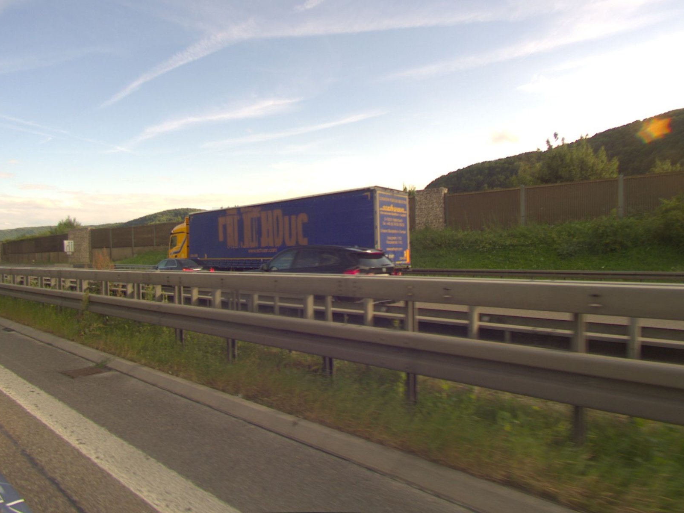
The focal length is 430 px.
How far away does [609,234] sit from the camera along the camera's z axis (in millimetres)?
20826

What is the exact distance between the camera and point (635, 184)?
2387 centimetres

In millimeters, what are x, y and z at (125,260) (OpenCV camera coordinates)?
(-29649, 607, 56592)

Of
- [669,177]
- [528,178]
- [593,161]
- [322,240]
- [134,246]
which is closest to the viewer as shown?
[322,240]

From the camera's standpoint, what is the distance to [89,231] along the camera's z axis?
61376 millimetres

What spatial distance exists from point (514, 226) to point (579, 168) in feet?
18.1

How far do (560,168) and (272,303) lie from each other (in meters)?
26.6

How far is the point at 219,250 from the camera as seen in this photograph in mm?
23315

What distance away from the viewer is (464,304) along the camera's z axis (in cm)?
326

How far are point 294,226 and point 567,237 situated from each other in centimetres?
1481

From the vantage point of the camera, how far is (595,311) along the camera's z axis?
2801mm

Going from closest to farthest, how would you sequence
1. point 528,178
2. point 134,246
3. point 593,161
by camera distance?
point 593,161 < point 528,178 < point 134,246

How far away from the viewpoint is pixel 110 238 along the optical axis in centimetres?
5874

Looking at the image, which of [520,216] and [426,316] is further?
[520,216]

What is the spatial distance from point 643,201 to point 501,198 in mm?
7282

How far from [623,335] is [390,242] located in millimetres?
12438

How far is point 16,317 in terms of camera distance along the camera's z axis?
955cm

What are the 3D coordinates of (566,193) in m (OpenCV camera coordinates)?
(13.10, -3.59, 25.81)

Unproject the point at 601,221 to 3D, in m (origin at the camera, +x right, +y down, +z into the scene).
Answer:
(14.33, -1.91, 24.48)

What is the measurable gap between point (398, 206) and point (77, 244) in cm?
6239

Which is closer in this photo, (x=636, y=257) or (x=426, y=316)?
(x=426, y=316)

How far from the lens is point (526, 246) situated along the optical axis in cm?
2441

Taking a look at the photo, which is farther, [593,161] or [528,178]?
[528,178]
